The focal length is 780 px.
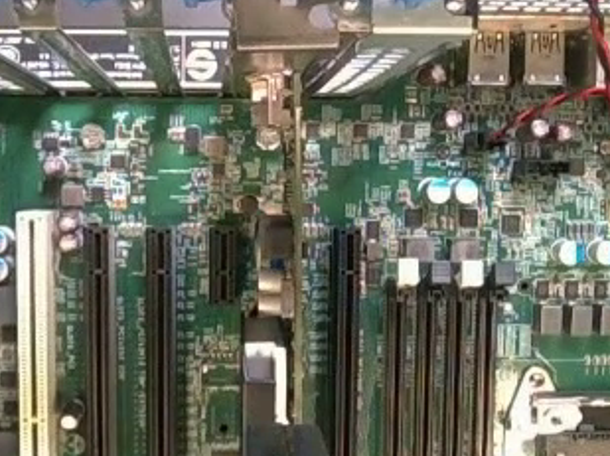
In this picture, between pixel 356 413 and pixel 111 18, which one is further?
pixel 356 413

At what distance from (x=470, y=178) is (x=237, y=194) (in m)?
0.08

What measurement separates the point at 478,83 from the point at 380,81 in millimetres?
48

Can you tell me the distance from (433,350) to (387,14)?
0.473ft

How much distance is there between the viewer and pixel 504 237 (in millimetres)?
272

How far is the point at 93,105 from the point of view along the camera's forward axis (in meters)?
0.25

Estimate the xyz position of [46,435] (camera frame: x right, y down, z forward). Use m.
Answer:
(-0.084, 0.067, 0.243)

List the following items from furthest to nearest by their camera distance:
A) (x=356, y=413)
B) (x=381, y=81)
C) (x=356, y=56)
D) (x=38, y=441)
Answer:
(x=356, y=413)
(x=38, y=441)
(x=381, y=81)
(x=356, y=56)

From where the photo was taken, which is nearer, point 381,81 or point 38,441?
point 381,81

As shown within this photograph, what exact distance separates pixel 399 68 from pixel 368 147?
0.235ft

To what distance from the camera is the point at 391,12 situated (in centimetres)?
15.2

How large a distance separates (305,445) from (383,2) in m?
0.09

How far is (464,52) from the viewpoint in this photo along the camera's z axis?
0.840 ft

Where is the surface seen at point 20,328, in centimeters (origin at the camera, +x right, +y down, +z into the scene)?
(-9.1, 3.2, 24.1)

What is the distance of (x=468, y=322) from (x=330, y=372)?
50 millimetres

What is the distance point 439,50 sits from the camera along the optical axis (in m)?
0.17

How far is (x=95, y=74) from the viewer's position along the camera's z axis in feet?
0.69

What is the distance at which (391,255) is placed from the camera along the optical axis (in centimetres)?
26.7

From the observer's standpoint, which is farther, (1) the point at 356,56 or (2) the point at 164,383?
(2) the point at 164,383

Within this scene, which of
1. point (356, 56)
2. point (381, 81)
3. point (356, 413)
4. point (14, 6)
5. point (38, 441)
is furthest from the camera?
point (356, 413)

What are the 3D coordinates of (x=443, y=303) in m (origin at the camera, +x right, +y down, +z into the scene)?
(0.045, 0.025, 0.265)

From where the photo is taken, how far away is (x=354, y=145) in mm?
265

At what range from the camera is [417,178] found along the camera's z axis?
0.878ft
